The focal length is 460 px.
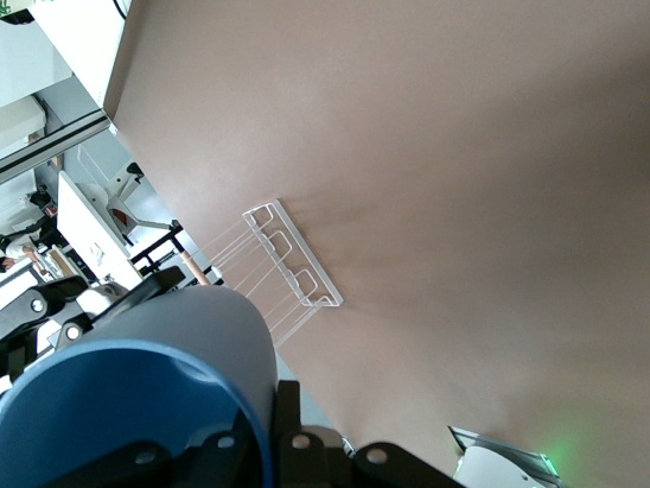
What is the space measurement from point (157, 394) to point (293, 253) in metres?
0.693

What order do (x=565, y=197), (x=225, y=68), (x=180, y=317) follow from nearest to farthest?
(x=180, y=317)
(x=565, y=197)
(x=225, y=68)

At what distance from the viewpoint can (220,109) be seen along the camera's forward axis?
2.460 feet

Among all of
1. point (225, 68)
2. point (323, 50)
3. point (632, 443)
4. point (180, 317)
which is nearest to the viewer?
point (180, 317)

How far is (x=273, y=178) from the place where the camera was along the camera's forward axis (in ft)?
2.529

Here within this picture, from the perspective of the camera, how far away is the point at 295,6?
1.665ft

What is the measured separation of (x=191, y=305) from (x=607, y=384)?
22.02 inches

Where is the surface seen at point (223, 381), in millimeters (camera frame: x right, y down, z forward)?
(-26, 35, 117)

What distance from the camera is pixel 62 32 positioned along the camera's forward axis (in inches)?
39.60

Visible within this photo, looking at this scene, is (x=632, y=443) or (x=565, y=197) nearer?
(x=565, y=197)

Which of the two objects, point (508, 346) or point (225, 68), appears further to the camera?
point (225, 68)

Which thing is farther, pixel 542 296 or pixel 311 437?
pixel 542 296

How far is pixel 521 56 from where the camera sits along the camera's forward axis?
0.381m

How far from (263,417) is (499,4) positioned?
0.374 metres

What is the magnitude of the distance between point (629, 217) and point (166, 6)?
2.161ft

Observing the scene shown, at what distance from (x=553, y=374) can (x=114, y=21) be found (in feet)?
2.983

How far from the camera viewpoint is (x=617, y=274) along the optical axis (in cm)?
44.5

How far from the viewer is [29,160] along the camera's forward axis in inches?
41.21

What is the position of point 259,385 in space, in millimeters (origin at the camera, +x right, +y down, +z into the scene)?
(-19, 41, 133)

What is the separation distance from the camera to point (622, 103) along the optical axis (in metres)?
0.353

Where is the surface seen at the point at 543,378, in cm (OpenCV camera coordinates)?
(28.6, 17.6, 61.1)

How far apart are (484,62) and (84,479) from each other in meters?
0.419

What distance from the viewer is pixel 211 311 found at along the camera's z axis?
0.148 metres
